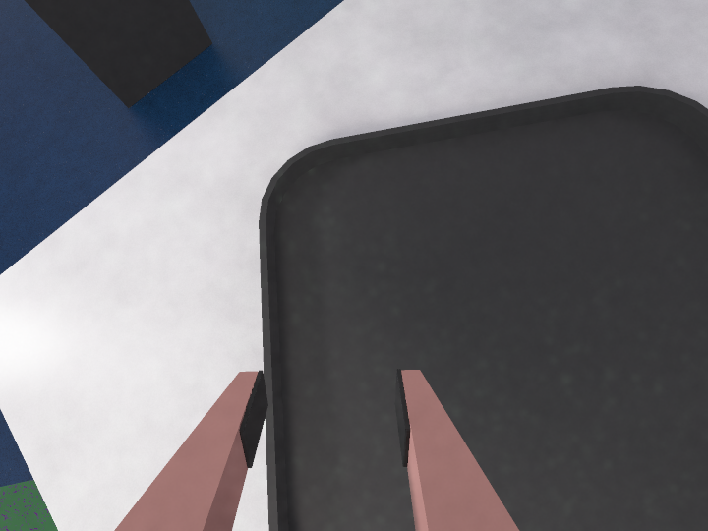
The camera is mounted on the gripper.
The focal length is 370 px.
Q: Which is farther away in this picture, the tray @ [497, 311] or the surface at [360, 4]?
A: The surface at [360, 4] is further.
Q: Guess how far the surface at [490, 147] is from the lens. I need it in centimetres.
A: Estimated at 24.9cm.
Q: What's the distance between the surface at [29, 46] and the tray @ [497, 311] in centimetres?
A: They're about 258.7cm apart.
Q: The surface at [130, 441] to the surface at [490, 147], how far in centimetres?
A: Around 28.8cm, point to point.
